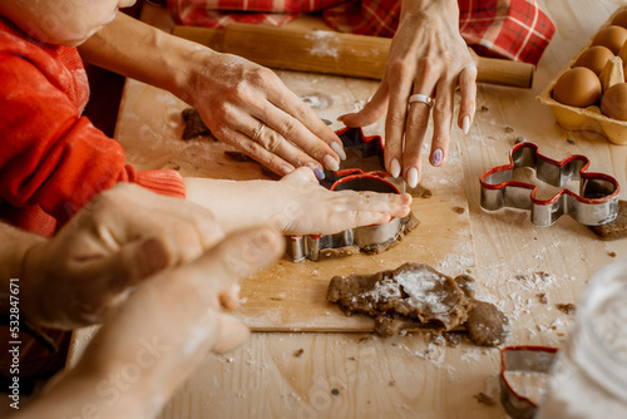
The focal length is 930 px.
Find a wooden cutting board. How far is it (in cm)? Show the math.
Position in the image: (289, 277)
Edges: (121, 119), (472, 272)
Apparent size = √((472 - 121)² + (272 - 119)²) = 383 px
Real size ≈ 33.8 cm
Depth = focal length × real size / apparent size = 930 × 33.8 / 383 = 82.1 cm
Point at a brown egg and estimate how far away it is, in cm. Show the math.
Position in the image: (577, 88)
Edges: (553, 92), (600, 84)
Apparent size = √((600 - 553)² + (92 - 84)²) = 48 px
Real size ≈ 4.4 cm
Depth = focal length × real size / apparent size = 930 × 4.4 / 48 = 85.3 cm
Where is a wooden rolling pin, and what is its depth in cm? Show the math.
Position in the image: (330, 52)
Edges: (172, 31), (531, 77)
Apparent size = √((531 - 172)² + (77 - 31)²) = 362 px
Real size ≈ 38.1 cm
Depth = focal length × real size / apparent size = 930 × 38.1 / 362 = 97.9 cm
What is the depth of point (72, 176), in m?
0.710
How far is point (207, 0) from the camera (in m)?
1.033
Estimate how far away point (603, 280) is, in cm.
54.6
